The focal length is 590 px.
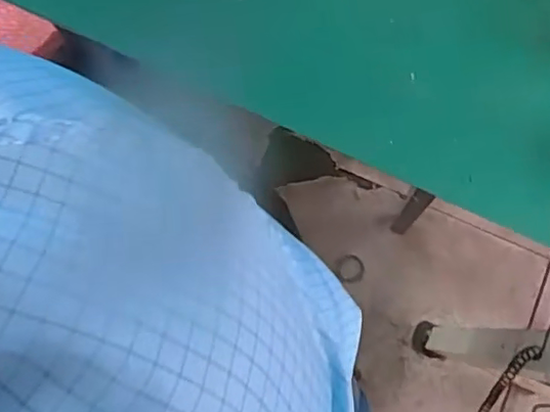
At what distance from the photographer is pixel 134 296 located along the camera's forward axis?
0.119 metres

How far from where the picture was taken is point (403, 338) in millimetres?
1088

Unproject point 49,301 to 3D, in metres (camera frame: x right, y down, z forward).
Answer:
(-0.038, 0.016, 0.111)

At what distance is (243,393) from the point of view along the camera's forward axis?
0.124 meters

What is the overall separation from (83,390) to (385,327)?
1.032 meters

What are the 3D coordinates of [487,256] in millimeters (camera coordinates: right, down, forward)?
(403, 94, 1095)

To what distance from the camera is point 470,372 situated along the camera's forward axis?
105.1 centimetres

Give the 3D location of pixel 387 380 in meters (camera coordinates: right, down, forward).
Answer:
(0.208, 0.313, 1.088)

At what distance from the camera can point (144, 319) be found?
0.118 m

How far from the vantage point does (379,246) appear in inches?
44.45

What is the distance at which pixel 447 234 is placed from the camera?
1.114m

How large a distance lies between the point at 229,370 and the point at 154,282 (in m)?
0.023

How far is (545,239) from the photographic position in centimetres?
39.5

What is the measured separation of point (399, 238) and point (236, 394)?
1.034 meters

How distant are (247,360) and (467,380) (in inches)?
40.43

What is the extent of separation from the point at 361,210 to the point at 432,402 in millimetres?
370

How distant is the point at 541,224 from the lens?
397 mm
